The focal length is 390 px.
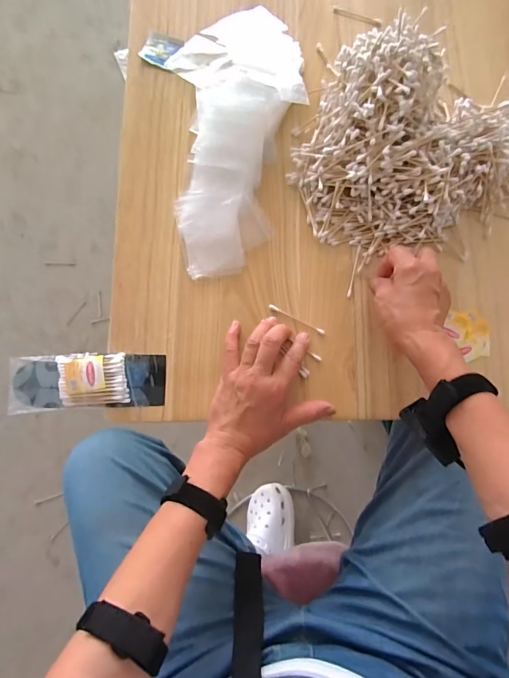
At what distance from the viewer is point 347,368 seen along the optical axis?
0.460 metres

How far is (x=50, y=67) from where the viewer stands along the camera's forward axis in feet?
3.795

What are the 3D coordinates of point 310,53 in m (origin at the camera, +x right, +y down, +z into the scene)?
(0.078, -0.395, 0.556)

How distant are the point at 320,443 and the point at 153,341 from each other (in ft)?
1.938

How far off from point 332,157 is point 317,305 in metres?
0.177

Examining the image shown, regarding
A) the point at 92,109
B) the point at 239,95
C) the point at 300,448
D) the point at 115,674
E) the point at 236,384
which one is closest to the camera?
the point at 115,674

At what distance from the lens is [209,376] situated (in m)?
0.460

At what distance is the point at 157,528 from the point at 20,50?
138.8 cm

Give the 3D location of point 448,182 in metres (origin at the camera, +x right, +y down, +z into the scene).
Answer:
(0.232, -0.186, 0.461)

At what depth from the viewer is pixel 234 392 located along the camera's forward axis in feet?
1.387

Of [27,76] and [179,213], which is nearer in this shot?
[179,213]

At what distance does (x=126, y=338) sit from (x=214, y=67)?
376 millimetres

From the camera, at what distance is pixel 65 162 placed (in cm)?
108.6

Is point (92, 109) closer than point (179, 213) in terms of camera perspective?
No

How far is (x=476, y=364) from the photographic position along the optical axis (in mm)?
453

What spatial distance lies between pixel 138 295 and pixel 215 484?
243 millimetres

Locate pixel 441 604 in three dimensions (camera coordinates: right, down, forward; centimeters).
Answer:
(19.2, 27.3, 37.7)

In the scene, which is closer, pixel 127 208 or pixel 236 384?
pixel 236 384

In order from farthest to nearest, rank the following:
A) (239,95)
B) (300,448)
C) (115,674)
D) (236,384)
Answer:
(300,448) → (239,95) → (236,384) → (115,674)

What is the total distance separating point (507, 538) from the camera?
0.904 feet

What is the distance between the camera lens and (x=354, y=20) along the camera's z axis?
569 mm

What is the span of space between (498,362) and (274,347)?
281 millimetres

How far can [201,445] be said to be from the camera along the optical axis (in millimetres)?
414
